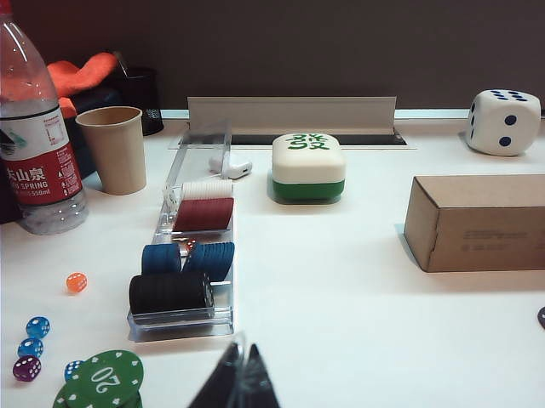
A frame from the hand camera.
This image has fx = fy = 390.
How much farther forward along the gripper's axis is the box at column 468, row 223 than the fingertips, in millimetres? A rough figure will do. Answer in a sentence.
Along the gripper's pointing direction, the box at column 468, row 223 lies ahead of the fingertips by 217 millimeters.
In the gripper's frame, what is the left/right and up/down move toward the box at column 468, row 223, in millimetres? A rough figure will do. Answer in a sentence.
To line the gripper up with the box at column 468, row 223 in its own frame, it should move 167 millimeters to the right and 93 millimeters down.
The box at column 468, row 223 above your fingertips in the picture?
Yes.
